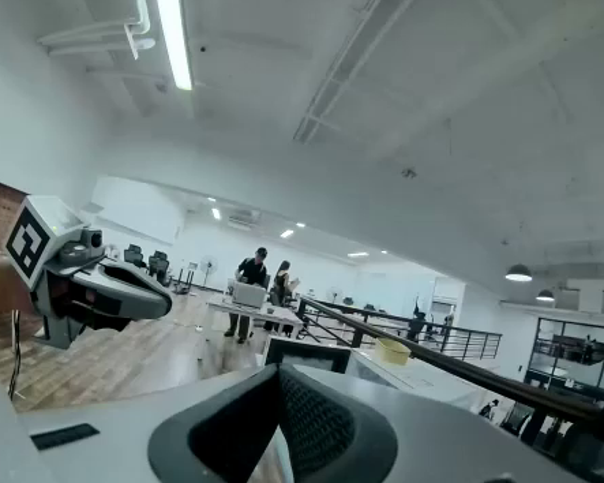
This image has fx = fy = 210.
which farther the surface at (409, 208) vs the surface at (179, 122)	The surface at (409, 208)
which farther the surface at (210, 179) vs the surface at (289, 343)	The surface at (210, 179)
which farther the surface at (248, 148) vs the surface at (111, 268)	The surface at (248, 148)
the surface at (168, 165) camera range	2.76 meters
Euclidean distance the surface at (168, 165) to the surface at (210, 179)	0.73 meters
